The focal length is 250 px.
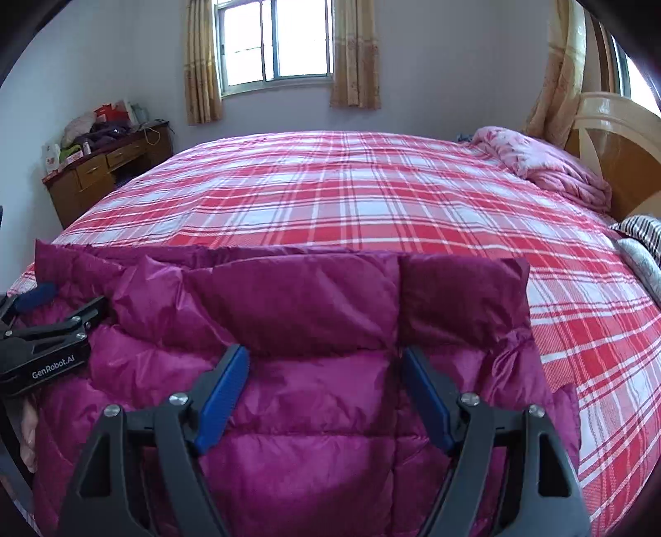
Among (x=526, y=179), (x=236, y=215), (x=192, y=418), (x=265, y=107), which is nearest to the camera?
(x=192, y=418)

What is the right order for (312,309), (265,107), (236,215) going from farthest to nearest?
(265,107) > (236,215) > (312,309)

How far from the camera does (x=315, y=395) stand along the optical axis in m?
0.10

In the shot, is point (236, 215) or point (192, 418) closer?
point (192, 418)

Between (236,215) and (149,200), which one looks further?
(149,200)

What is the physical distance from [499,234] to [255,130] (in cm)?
205.9

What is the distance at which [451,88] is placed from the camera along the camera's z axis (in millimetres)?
1318

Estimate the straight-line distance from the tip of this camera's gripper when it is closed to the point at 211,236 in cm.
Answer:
25.1

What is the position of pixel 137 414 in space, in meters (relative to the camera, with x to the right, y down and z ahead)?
(-0.063, 0.045, 0.059)

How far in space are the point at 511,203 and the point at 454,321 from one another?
470 millimetres

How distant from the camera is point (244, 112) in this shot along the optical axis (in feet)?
5.48

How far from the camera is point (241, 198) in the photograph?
15.78 inches

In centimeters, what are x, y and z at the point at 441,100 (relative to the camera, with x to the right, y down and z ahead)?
(90.1, -138.9, 140.4)

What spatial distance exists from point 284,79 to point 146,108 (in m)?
1.41

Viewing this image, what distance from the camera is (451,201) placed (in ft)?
1.22

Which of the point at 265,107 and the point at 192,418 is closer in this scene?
the point at 192,418

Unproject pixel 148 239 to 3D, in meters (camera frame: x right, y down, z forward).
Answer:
(-0.268, -0.065, 0.319)

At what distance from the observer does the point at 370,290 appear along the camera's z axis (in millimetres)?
112

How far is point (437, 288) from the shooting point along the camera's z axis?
108mm

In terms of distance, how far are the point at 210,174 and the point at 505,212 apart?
656 millimetres

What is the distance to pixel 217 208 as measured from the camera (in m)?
0.37

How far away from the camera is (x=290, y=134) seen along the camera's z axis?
0.99 meters

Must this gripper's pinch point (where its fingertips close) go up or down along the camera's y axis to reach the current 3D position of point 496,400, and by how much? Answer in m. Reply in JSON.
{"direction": "down", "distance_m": 0.019}

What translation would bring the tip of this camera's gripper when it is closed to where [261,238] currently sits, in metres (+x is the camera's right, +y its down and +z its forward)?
(-0.076, -0.090, 0.169)

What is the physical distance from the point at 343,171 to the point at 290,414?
48.8 centimetres

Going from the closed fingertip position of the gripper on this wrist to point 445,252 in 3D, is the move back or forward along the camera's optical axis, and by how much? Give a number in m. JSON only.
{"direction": "forward", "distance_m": 0.131}

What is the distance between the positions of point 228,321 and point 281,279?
0.111 feet
